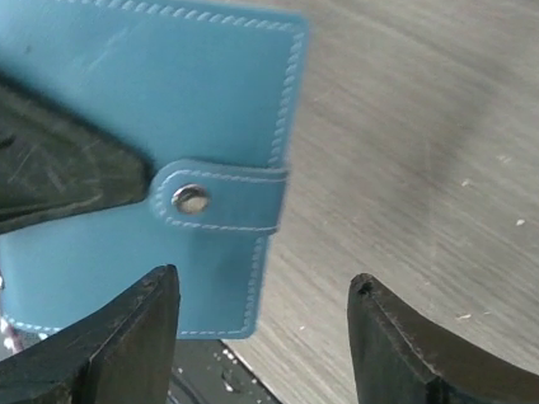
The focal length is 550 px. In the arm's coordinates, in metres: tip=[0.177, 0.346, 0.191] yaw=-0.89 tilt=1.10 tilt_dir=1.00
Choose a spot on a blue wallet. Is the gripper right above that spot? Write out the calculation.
Blue wallet: at (176, 69)
Where the gripper would land: (439, 288)
Gap right in the picture ≈ -0.007 m
Gap up in the picture ≈ 0.053 m
Picture right, in the arm's axes = (cos(yaw), sin(yaw)) = (cos(-0.89), sin(-0.89)) = (0.629, -0.777)
Picture up, in the arm's axes = (-sin(yaw), cos(yaw)) = (0.777, 0.629)
Move = gap right * picture right + gap up * picture up = -0.007 * (0.629, -0.777) + 0.053 * (0.777, 0.629) = (0.037, 0.039) m
Target = tip + move = (0.177, 0.346) + (0.037, 0.039) = (0.214, 0.385) m
Length of the move = sqrt(0.037^2 + 0.039^2) = 0.054 m
Lined up (within 0.02 m)? 0.054 >= 0.02, so no
